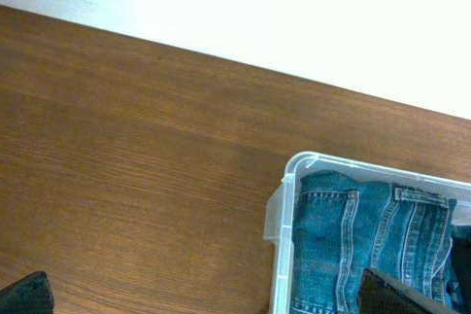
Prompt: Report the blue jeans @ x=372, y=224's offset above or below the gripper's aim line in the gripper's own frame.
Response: Down 13.3 cm.

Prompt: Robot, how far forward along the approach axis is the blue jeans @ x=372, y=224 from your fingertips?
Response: About 22.5 cm.

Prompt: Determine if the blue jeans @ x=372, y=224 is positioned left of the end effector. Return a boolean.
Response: False

